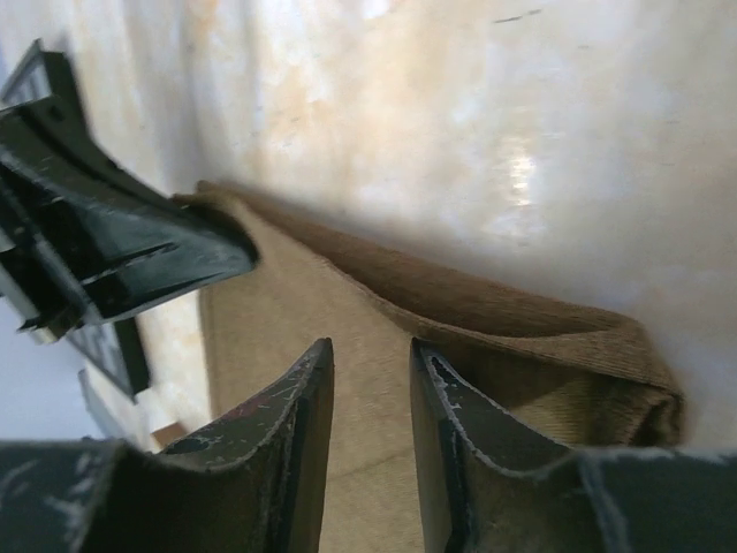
How far are you from the cloth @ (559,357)? Measure from the fingertips. Report lengths in cm. Format: JSON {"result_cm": 5.3}
